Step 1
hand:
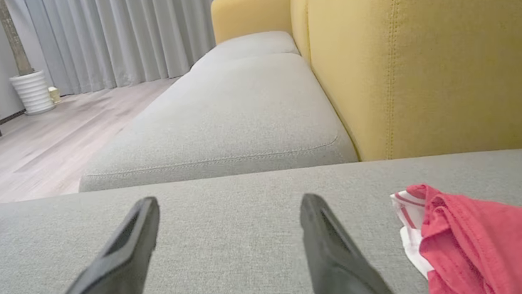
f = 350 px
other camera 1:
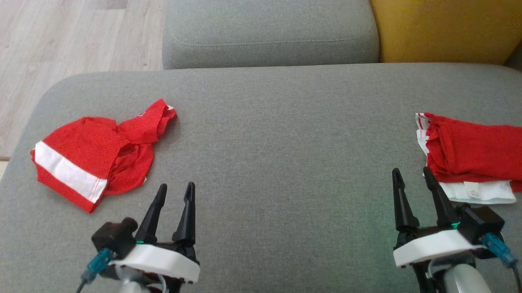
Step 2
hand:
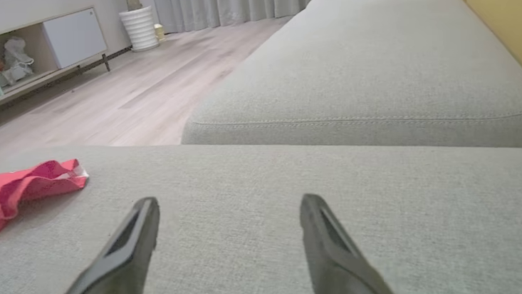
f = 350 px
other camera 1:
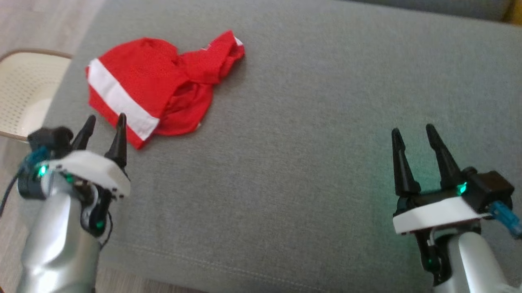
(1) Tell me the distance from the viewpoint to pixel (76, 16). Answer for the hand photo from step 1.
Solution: about 3.65 m
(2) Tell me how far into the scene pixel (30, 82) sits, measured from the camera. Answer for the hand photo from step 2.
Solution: about 2.18 m
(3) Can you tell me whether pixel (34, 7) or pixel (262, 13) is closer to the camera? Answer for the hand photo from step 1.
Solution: pixel (262, 13)
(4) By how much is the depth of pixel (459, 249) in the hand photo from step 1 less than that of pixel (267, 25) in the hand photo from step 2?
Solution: 3.11 m
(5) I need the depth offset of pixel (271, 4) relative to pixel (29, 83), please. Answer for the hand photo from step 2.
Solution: about 1.52 m
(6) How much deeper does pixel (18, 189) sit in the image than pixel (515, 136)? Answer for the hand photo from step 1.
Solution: about 0.95 m
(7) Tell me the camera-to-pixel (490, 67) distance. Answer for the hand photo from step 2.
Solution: about 0.56 m
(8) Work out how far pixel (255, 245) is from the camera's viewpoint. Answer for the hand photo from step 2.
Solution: about 0.24 m
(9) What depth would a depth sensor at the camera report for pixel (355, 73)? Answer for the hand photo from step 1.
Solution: about 0.67 m
